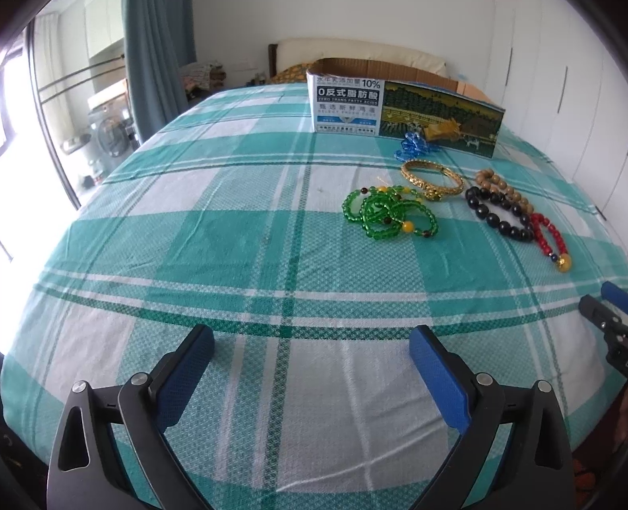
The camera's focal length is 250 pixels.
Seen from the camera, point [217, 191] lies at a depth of 20.0 centimeters.
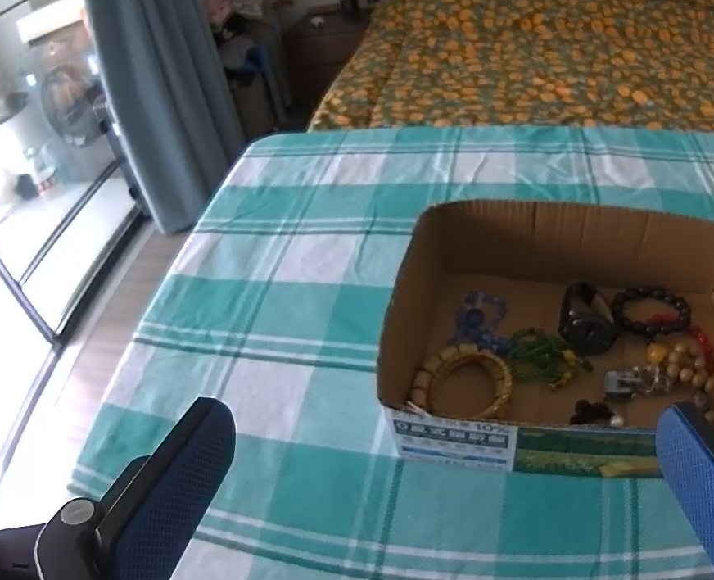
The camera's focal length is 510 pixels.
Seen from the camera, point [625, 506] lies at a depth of 30.0 centimeters.
